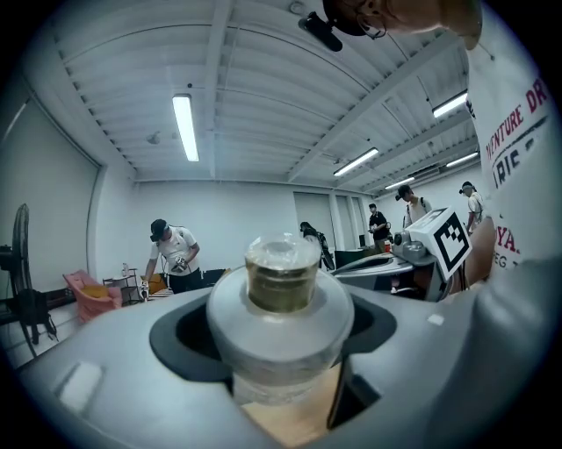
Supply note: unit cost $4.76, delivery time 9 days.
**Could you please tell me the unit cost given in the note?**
It is $4.76.

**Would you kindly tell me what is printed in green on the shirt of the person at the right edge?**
The visible lettering is red and dark, not green.

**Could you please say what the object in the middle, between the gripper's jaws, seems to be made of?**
It seems to be made of clear plastic or glass.

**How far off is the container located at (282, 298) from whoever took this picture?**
I'd estimate 0.07 m.

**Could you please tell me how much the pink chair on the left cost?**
Sorry, the photo can't show that.

